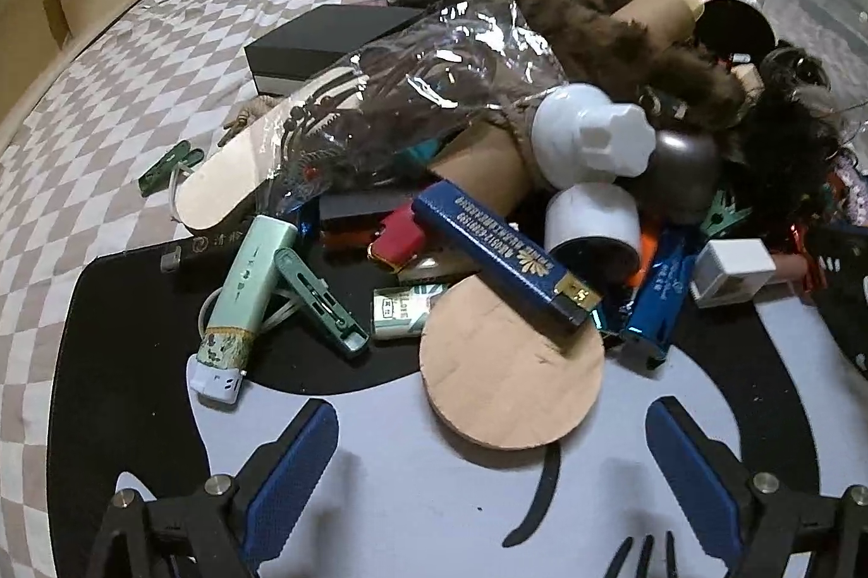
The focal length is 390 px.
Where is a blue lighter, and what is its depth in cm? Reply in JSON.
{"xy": [504, 252], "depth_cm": 14.0}
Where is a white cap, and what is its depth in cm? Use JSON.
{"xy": [592, 138], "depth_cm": 13.7}
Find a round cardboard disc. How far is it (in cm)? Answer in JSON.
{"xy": [510, 369], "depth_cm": 13.2}
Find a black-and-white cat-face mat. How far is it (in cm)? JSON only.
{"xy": [431, 523], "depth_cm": 11.6}
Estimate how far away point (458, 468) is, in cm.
12.9
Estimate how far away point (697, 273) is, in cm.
17.2
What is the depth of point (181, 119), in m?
0.224
